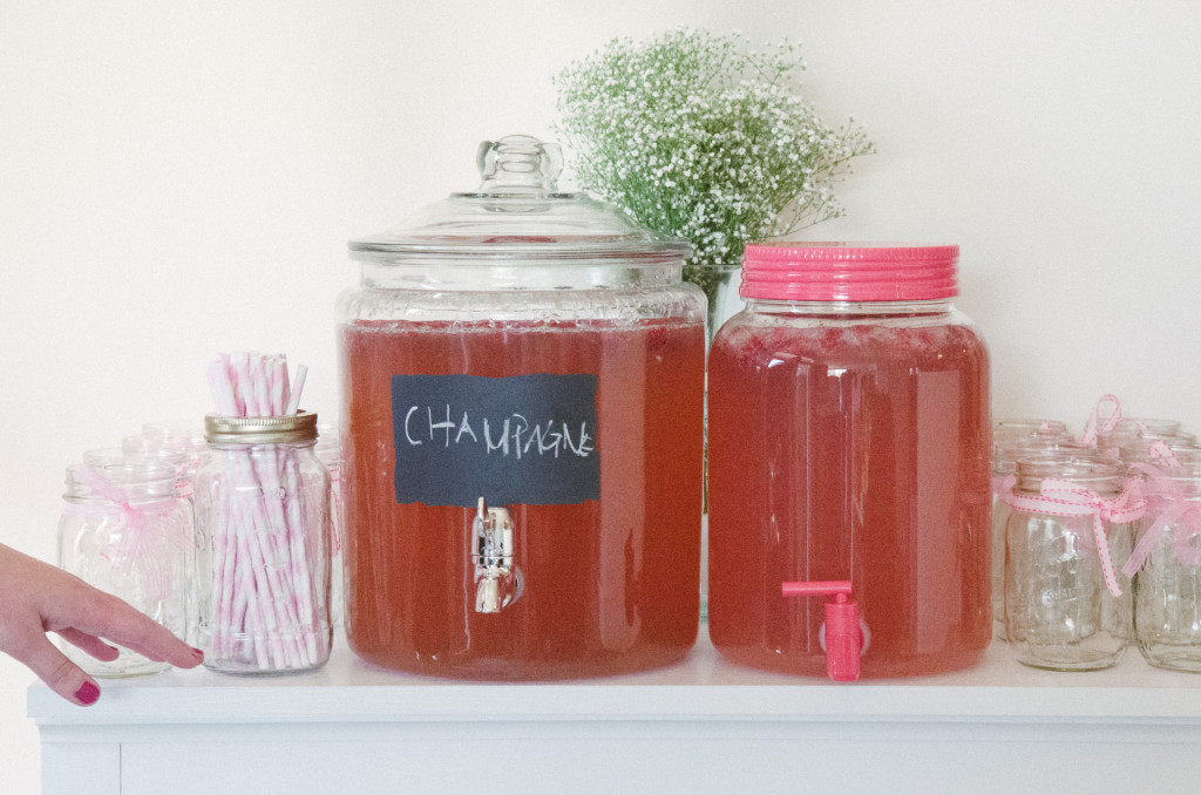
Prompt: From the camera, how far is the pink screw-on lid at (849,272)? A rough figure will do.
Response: Approx. 114 cm

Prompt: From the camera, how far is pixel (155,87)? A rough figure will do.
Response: Approx. 148 cm

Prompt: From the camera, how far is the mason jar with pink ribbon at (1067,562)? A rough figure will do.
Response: Approx. 118 cm

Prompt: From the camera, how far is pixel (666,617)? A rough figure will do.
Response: Approx. 119 cm

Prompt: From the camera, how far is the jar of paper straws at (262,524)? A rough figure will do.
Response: Approx. 115 cm

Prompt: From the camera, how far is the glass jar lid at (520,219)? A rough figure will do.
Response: Approx. 118 cm

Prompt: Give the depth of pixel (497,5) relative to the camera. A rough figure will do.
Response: Approx. 147 cm

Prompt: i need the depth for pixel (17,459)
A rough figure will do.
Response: Approx. 153 cm

